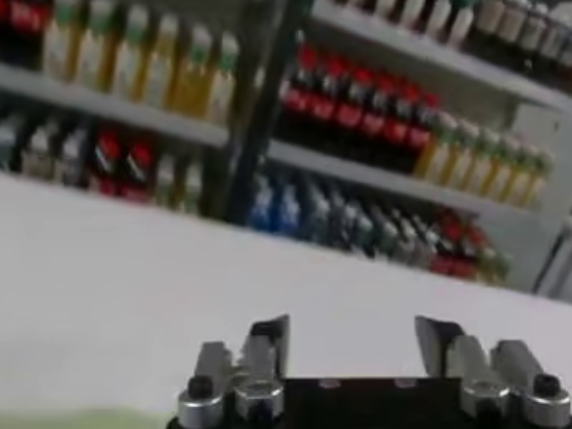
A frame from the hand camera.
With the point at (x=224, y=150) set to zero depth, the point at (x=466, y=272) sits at thirty centimetres.
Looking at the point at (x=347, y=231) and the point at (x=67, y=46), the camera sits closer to the point at (x=67, y=46).
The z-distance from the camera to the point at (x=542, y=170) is one hundred fifty-three centimetres.
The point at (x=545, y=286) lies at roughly one hundred forty-six centimetres from the camera.
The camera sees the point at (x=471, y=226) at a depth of one hundred sixty-three centimetres.
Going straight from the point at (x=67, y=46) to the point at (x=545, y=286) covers one hundred thirty-eight centimetres.
